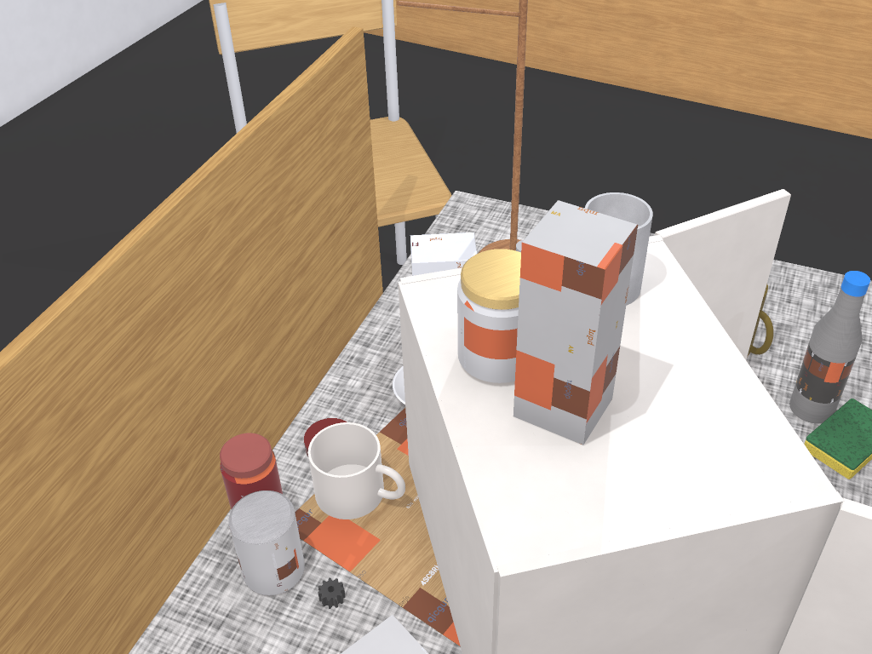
Prompt: Compare the depth of the box at (571, 318) and the spot at pixel (55, 335); which is closer to the camera?
Response: The box at (571, 318).

Prompt: Compare the depth of the spot at pixel (481, 639) and the gear at (331, 593); which is closer to the camera?
Response: The spot at pixel (481, 639).

Prompt: Compare the depth of the spot at pixel (820, 183) and the mug at (347, 458); which is closer to the camera?
Response: The mug at (347, 458).

Prompt: Compare the depth of the spot at pixel (43, 146) and the spot at pixel (352, 467); which is closer to the camera?
Response: The spot at pixel (352, 467).

Prompt: Where along the depth axis is the bottle at (830, 353), counting from the camera? Round it.
Response: About 1.2 m.

Prompt: Camera-to-spot at pixel (399, 371) range? Round it.
Response: About 1.4 m.

